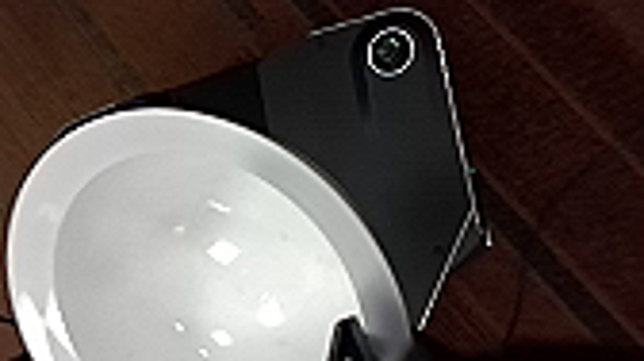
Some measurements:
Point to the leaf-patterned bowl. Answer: I don't see any leaf-patterned bowl in this image.
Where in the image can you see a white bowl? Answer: (182, 247)
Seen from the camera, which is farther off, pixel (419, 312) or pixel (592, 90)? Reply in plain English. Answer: The farther one is pixel (592, 90).
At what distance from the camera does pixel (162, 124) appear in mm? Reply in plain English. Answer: It's about 134 mm away.
